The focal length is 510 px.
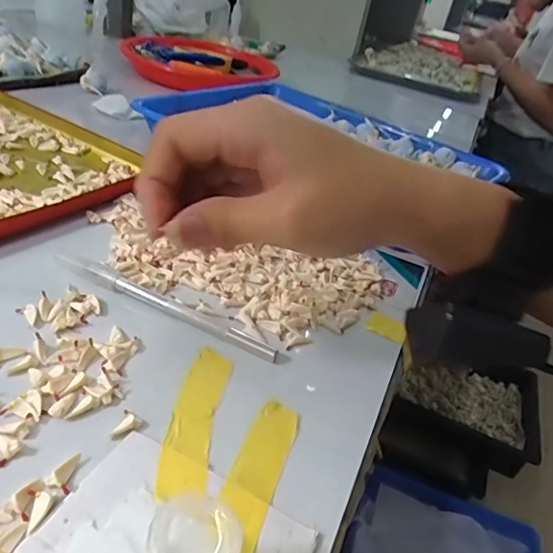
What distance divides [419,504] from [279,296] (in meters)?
0.93

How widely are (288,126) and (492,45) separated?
127.4 cm

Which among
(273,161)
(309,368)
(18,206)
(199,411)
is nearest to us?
(273,161)

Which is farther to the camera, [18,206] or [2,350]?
[18,206]

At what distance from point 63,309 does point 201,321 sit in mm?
74

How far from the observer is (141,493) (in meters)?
0.20

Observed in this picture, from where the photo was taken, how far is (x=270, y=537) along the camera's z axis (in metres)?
0.19

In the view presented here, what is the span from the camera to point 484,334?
0.25 metres

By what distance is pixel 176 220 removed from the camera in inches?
8.31

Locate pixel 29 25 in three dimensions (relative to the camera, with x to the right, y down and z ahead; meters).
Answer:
(-0.420, -0.427, 0.871)

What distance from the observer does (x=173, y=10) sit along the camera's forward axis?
2.753ft

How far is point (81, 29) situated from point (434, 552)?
1.14 metres

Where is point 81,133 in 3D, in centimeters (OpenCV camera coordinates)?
(-17.6, -12.9, 46.3)

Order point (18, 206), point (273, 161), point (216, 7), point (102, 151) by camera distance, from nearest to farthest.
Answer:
point (273, 161)
point (18, 206)
point (102, 151)
point (216, 7)

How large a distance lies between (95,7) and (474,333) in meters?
0.85

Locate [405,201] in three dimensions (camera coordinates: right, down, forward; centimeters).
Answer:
(5.4, -3.1, 21.3)

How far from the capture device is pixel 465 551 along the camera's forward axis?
1.00 m

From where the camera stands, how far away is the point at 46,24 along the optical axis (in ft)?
2.83

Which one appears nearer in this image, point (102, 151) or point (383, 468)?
point (102, 151)

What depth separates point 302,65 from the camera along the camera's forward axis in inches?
40.45

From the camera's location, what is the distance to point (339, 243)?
8.29 inches

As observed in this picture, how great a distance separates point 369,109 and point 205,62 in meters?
0.44
